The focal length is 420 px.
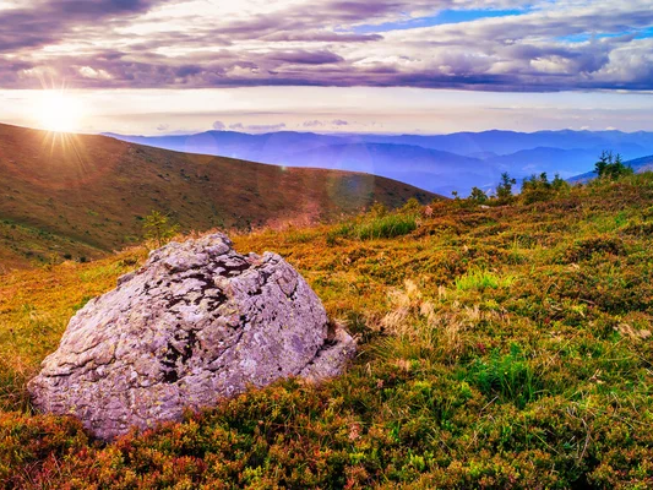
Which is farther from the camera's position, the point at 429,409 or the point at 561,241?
the point at 561,241

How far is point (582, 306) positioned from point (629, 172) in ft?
53.1

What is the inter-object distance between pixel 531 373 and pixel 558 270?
426 cm

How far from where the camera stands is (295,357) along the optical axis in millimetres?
6577

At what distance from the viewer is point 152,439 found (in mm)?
5068

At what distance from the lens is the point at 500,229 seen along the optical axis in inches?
572

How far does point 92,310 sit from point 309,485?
5194 mm

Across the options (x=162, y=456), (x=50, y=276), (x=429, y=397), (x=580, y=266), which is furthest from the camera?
(x=50, y=276)

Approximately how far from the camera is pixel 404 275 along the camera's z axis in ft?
36.8

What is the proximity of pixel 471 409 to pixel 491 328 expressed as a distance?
2250 mm

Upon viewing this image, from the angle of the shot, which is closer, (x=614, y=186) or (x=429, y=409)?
(x=429, y=409)

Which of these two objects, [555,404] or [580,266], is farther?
[580,266]

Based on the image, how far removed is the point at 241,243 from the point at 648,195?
14895 millimetres

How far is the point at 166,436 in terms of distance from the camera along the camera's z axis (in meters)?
5.05

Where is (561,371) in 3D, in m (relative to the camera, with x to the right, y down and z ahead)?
(3.35, 1.81, 6.16)

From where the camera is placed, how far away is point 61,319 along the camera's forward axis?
9603 mm

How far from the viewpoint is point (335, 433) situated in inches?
210

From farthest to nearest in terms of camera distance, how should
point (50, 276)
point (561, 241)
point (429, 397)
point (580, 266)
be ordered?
point (50, 276)
point (561, 241)
point (580, 266)
point (429, 397)

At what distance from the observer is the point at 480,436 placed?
519 cm

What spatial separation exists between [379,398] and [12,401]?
507 cm

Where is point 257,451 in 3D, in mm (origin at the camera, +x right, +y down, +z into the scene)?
(-820, 2461, 5022)

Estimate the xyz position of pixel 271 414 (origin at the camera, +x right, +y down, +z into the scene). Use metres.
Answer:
(-0.72, 2.20, 5.46)

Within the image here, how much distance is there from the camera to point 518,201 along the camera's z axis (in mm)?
18620
